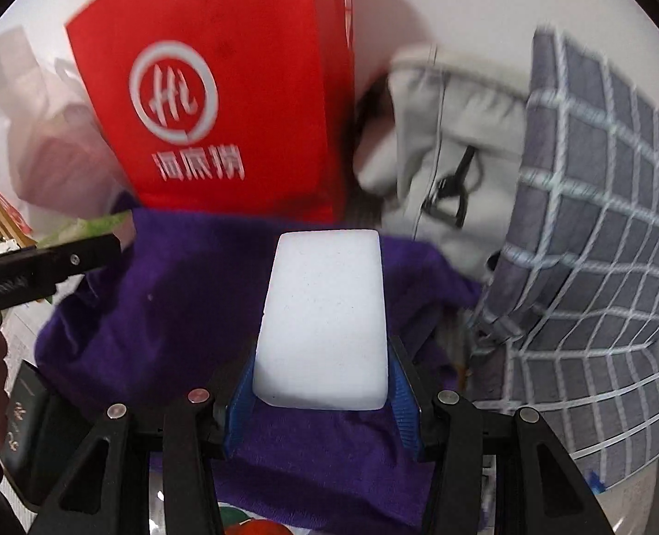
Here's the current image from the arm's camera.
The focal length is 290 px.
Range to pixel [291, 463]?
(A) 0.311 m (B) 0.147 m
B
Estimate how far from the lens pixel [289, 471] is.
(A) 1.032 m (B) 0.533 m (C) 0.276 m (D) 0.143 m
D
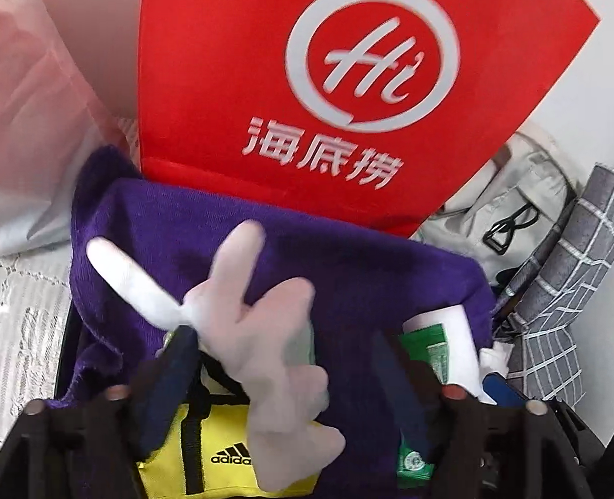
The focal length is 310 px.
Range to pixel [321, 264]?
(A) 0.231 m (B) 0.106 m
A
Estimate how far from the lens pixel [211, 151] is.
(A) 0.170 m (B) 0.272 m
A
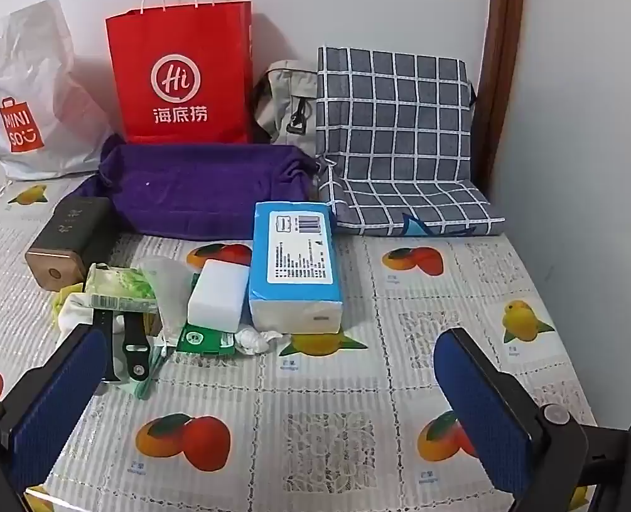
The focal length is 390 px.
Range to pixel [471, 494]?
(A) 0.272 m (B) 0.579 m (C) 0.397 m
A
Estimate how far from the lens pixel [51, 290] is.
(A) 0.401 m (B) 0.236 m
A
